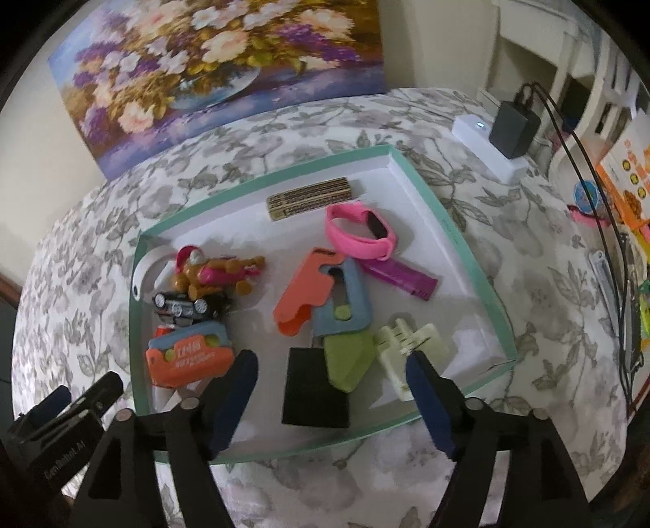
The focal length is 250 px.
Operator: depth of point column 150, row 368
In cm, please.
Robot: about 14.2 centimeters
Operator: Point column 465, row 261 further away than point column 488, row 159? (yes/no)
Robot: no
Operator: Measured from the camera, is point column 453, row 312 farther than point column 248, row 255? (yes/no)
Robot: no
Operator: Under 9.8 centimeters from the camera, point column 270, row 175? (yes/no)
Robot: no
Operator: I'd like the distance from the camera to point column 440, row 250. In cm, please.
Robot: about 20.0 centimeters
Operator: Distance, point column 465, row 261 to point column 248, row 255? In cm, please.
Robot: about 18.4 centimeters
